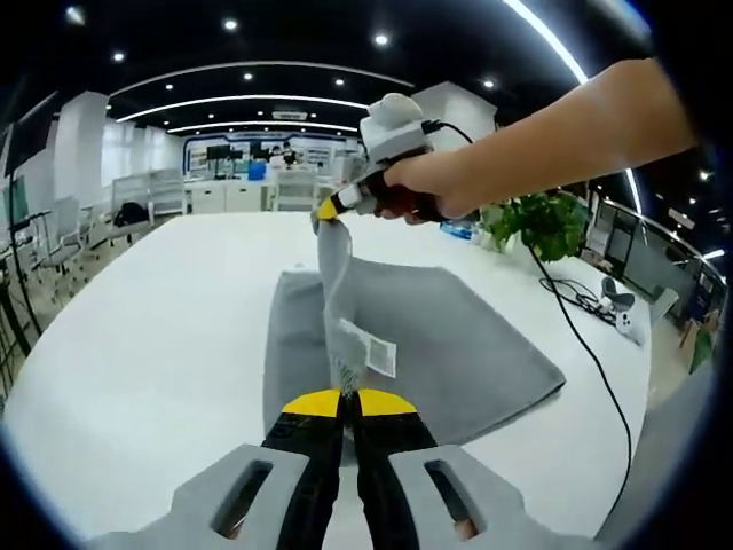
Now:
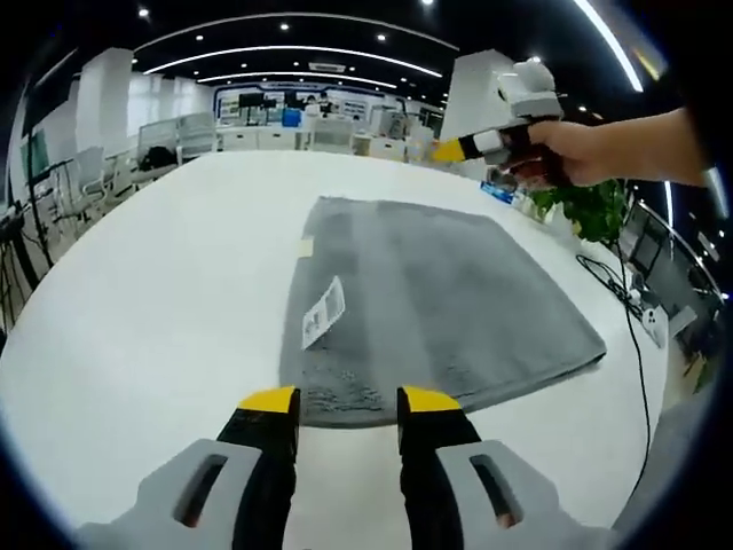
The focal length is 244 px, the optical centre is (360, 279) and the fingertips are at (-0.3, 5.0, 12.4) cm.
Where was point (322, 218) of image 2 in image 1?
[284, 293]
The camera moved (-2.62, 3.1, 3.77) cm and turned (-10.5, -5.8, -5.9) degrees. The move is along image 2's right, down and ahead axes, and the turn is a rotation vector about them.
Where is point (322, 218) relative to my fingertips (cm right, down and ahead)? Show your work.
In image 1: (284, 293)
Lens distortion: too large to triangulate
Estimated depth: about 33.5 cm
Right of the camera: about -5.3 cm
Down from the camera: about -8.7 cm
From the fingertips = (right, down, depth) - fingertips = (-5.3, -8.7, 33.5) - (-0.3, 5.0, 12.4) = (-5.0, -13.7, 21.1) cm
Between the fingers? no
